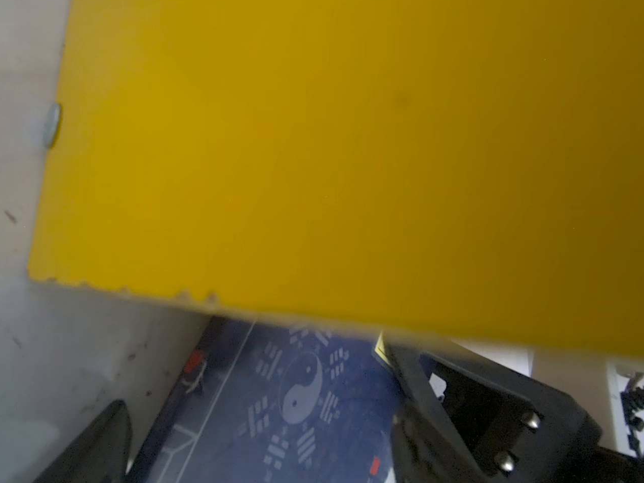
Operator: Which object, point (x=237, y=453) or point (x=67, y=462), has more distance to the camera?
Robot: Probably point (x=237, y=453).
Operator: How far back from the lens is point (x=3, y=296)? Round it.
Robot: Roughly 3 in from the viewpoint.
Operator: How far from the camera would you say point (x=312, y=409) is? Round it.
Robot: I'd estimate 5 in.
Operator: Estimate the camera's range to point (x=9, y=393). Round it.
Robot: Estimated at 3 in.
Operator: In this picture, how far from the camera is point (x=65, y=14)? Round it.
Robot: Approximately 3 in.
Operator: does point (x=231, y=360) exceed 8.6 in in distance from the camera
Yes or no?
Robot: no
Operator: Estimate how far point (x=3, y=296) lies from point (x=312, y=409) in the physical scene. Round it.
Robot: My estimate is 4 in.
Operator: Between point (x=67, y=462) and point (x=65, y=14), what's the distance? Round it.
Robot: 4 in or so.
